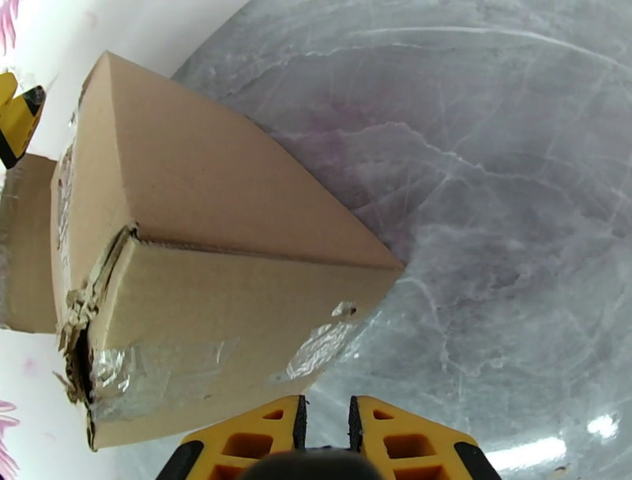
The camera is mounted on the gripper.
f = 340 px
Let me know whether the spot at pixel <510, 50> is farther from the camera than 8 centimetres.
Yep
How far does the spot at pixel <467, 294> lie from the point of view of this shot in centimeters? A rough figure will do.
18
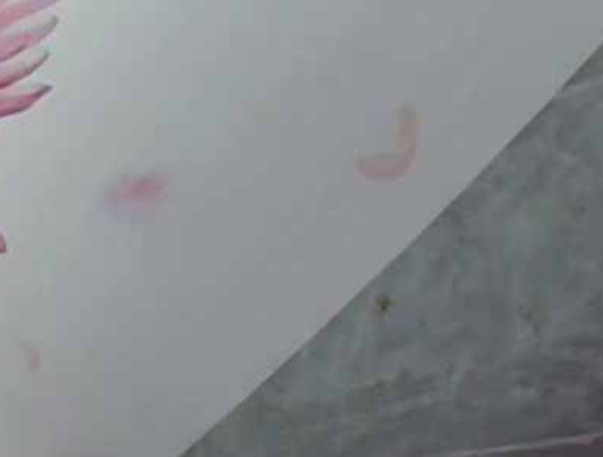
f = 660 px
Let me know whether the spot at pixel <124, 341> is farther from the camera than 30 centimetres.
Yep
How far does the spot at pixel <140, 319> lie from the point of view of this shot in centimeters? A rough figure will do.
56
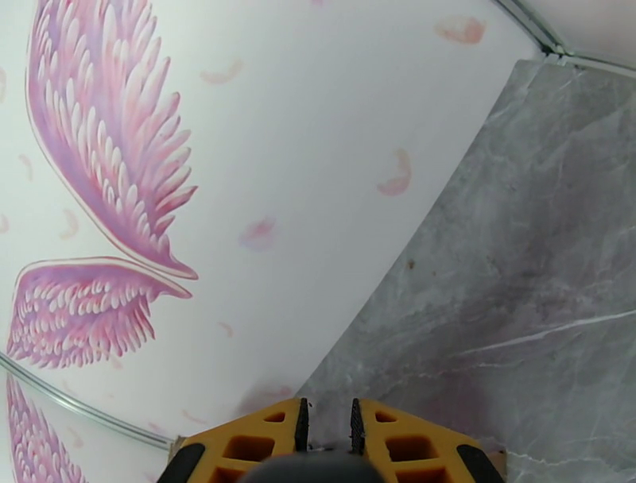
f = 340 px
Let me know whether the spot at pixel <556, 400> is farther from the camera than 40 centimetres.
Nope
How far does the spot at pixel <339, 266> lie from the point of view of this shot in centimeters? A rough figure will do.
50
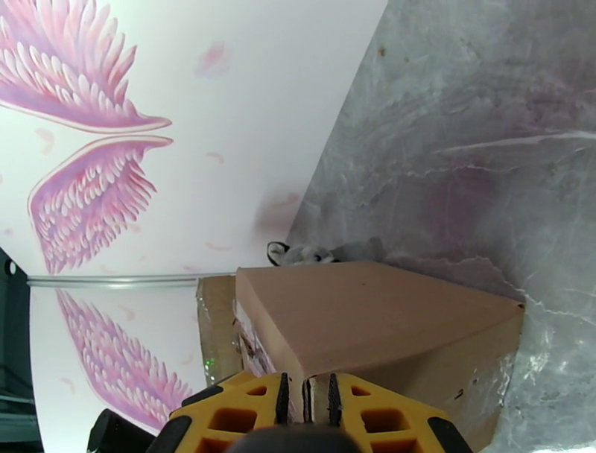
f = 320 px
Let me know whether the spot at pixel <179, 400> is farther from the camera than 31 centimetres.
Yep
How far does the spot at pixel <387, 44> lie from the point of view of this shot in centimeters? A rough figure will do.
32
